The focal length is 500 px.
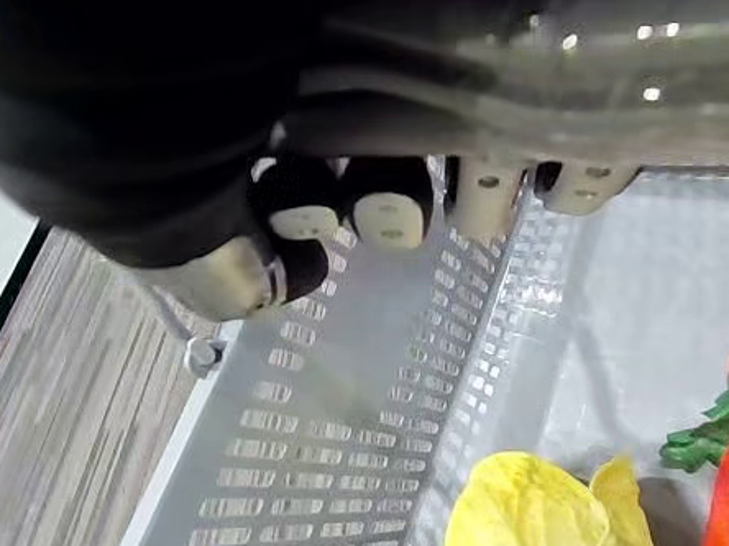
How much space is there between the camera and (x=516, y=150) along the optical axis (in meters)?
0.068

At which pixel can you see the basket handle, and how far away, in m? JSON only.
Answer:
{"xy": [667, 69], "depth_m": 0.052}

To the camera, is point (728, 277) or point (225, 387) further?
point (728, 277)

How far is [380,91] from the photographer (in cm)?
6.6

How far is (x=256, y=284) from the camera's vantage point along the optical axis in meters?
0.106

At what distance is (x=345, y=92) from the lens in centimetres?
6.8

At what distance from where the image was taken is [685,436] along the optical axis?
0.252 meters

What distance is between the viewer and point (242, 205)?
0.085 meters

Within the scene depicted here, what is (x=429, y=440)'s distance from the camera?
0.329m

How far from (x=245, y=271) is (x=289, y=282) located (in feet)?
0.053

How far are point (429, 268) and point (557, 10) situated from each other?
0.791 ft

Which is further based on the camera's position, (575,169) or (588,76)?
(575,169)

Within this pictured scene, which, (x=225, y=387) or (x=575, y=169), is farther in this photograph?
(x=225, y=387)

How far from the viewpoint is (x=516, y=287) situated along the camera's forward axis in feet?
1.171

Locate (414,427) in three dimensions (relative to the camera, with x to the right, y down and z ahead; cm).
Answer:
(3.2, 9.6, 31.6)

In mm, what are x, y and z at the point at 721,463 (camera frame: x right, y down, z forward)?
(171, 91, 234)

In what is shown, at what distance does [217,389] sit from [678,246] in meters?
0.285

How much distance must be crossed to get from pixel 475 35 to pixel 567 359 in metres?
0.302
